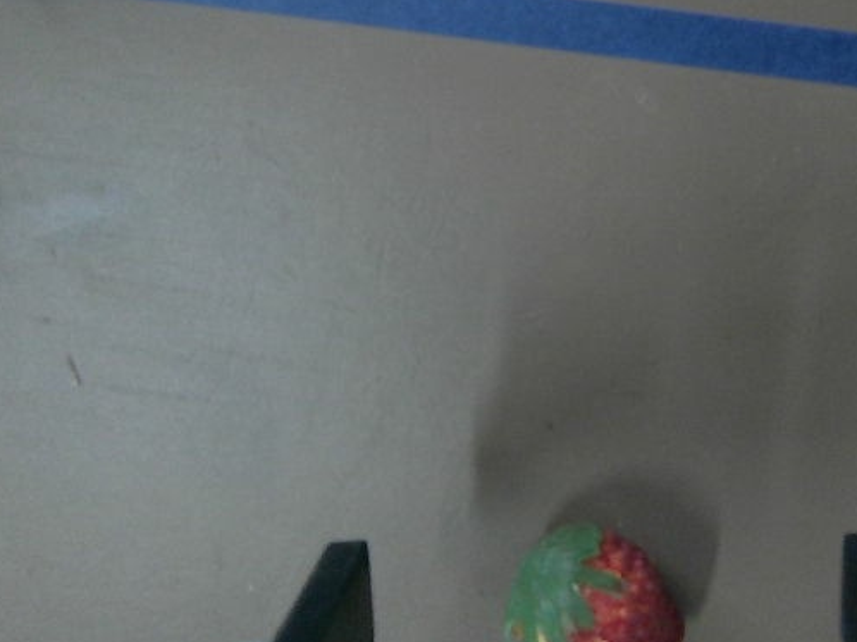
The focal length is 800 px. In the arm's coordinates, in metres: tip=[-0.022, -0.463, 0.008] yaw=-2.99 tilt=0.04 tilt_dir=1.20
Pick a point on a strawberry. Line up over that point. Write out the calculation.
Strawberry: at (594, 613)
Spot straight below the gripper: (601, 558)
Offset right in the image ≈ -0.002 m
Offset up in the image ≈ -0.004 m
Image right, in the arm's axes = (cos(yaw), sin(yaw)) = (cos(-2.99), sin(-2.99)) = (-0.989, -0.151)
Image up, in the arm's axes = (-sin(yaw), cos(yaw)) = (0.151, -0.989)
Move = offset right · image right + offset up · image up = -0.002 · (-0.989, -0.151) + (-0.004) · (0.151, -0.989) = (0.001, 0.004) m
Goal = tip + move = (-0.022, -0.463) + (0.001, 0.004) = (-0.021, -0.459) m
Length of the move = √(0.001² + 0.004²) = 0.004 m
Lined up already (within 0.02 m)? 0.004 < 0.02, so yes
